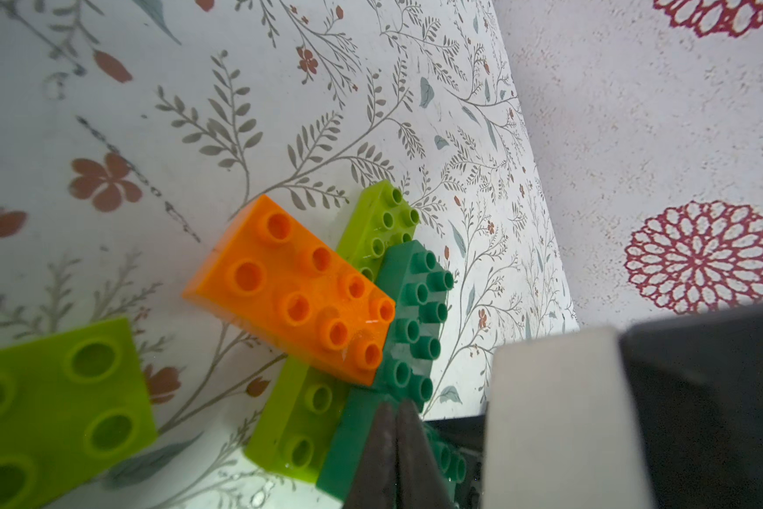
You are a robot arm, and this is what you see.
[request] Say whether I should move up or down, in my camera's view, to point at the lime green lego brick @ (74,365).
[reply] It has to go up to point at the lime green lego brick @ (74,365).
[request] What is the fingertip distance to the orange brick @ (304,307)?
[reply] Approximately 4.5 centimetres.
[request] Need the left-right offset of the lime green lego brick @ (74,365) wrt the fingertips.
[reply] Something like 8.1 centimetres left.
